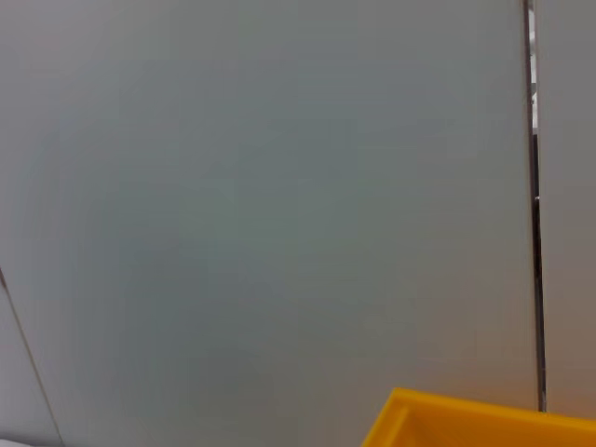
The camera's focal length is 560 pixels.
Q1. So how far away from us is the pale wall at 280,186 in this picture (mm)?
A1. ~336 millimetres

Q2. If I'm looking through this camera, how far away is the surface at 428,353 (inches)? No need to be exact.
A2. ~13 inches

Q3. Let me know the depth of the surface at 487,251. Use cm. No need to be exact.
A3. ~30 centimetres

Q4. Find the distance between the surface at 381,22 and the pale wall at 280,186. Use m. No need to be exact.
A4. ~0.11 metres

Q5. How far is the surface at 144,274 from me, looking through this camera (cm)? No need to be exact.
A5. ~40 centimetres

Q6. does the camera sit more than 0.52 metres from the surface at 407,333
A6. No

